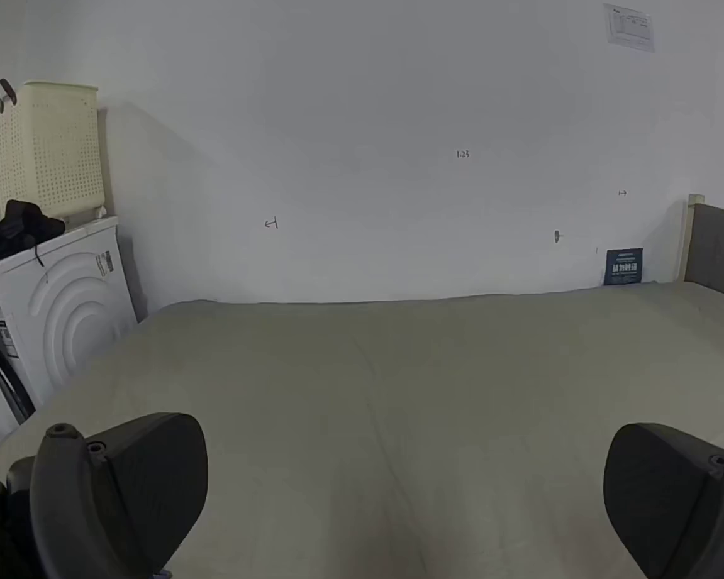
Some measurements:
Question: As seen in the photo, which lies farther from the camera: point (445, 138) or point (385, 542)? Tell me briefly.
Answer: The farther one is point (445, 138).

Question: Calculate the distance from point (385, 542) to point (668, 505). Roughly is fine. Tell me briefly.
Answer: Estimated: 0.45 m.

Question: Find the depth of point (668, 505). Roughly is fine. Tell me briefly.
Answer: About 0.05 m.

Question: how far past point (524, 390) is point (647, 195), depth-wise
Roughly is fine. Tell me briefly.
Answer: The gap is 0.36 m.

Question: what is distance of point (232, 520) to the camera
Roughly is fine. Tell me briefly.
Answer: About 0.44 m.

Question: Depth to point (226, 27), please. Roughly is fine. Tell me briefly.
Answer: Close to 0.95 m.

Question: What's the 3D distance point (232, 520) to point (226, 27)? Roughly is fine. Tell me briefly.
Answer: approx 1.35 m

